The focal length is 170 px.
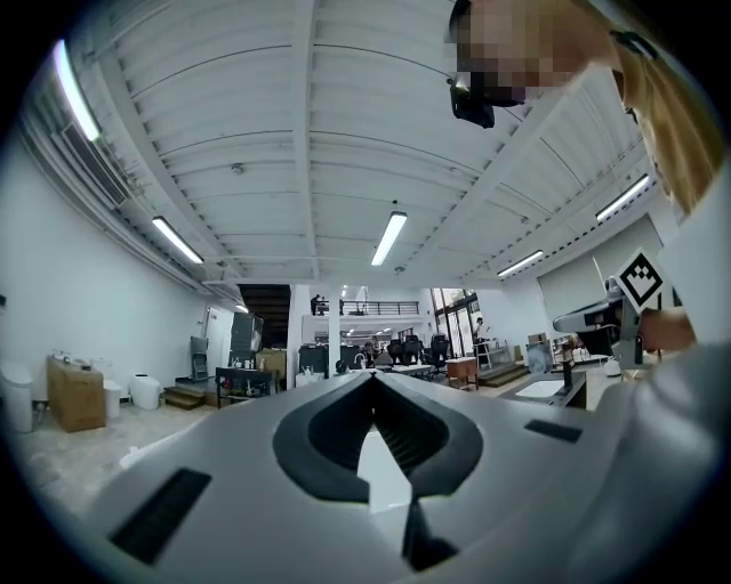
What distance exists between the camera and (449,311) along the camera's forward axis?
4.83m

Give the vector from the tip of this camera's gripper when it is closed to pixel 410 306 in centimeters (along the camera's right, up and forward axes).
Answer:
(127.3, -44.1, 493.9)

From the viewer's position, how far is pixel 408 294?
16.705 ft

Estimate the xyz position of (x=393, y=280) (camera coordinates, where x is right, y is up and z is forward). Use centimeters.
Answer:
(60.9, 23.3, 404.2)

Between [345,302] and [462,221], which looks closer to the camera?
[462,221]

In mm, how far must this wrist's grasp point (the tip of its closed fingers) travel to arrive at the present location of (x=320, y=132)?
1853

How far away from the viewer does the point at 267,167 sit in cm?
139.3

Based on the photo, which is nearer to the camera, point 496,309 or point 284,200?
point 284,200

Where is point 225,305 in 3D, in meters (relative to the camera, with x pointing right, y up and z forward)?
(-4.259, -0.461, 4.294)

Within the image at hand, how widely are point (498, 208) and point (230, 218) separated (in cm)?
386.3

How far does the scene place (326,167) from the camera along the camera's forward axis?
1526 millimetres

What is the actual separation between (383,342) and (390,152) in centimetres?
454.7

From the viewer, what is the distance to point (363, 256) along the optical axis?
10.539ft

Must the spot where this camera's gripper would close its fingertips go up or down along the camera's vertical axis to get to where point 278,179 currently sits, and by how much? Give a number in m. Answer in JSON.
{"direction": "up", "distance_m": 1.257}

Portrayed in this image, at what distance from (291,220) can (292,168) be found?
822mm

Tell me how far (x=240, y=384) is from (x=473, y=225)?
487.9 centimetres

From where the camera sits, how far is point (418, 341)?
4011mm

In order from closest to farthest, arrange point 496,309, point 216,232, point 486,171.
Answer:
1. point 486,171
2. point 216,232
3. point 496,309

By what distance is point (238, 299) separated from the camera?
14.176 ft

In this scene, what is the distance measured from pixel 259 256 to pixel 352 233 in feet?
5.67

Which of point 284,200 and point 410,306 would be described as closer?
point 284,200

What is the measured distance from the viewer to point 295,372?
10.435ft

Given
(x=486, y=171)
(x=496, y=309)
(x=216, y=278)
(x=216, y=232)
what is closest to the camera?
(x=486, y=171)

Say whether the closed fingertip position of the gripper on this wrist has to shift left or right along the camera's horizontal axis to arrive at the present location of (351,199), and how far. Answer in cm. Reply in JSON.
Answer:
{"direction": "left", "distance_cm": 21.1}

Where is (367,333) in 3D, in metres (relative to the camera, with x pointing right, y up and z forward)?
(-0.018, -1.307, 5.014)

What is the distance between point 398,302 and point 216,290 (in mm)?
4958

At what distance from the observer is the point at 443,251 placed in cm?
314.8
